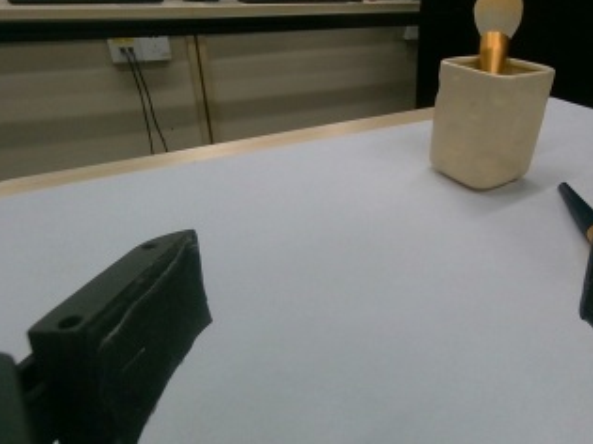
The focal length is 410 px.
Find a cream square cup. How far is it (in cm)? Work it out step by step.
Location: (488, 104)
Endpoints: (480, 189), (496, 76)
Apparent size = √((496 − 480)² + (189 − 76)²) = 114 px
Real size ≈ 10.2 cm
Depth = focal length × real size ÷ apparent size = 410 × 10.2 ÷ 114 = 36.7 cm
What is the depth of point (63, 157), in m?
1.273
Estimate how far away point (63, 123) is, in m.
1.233
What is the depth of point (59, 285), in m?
0.262
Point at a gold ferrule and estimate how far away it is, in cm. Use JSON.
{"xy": [494, 42], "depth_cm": 38.5}
